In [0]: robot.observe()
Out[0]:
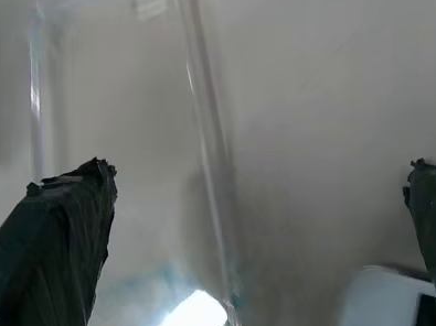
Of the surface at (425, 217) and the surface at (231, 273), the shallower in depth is the surface at (425, 217).
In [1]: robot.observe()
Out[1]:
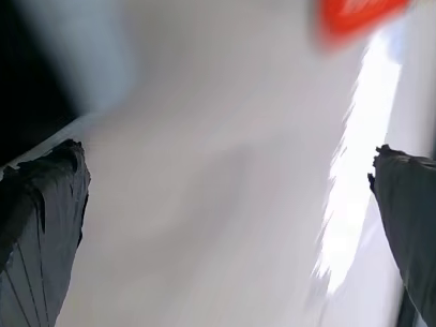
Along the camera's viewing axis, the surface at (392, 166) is 98 mm out.
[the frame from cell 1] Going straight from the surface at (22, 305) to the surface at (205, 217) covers 91 mm.
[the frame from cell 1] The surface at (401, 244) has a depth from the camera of 93 mm.
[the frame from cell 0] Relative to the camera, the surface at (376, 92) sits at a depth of 107 mm.
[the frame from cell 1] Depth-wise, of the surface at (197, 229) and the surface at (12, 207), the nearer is the surface at (12, 207).
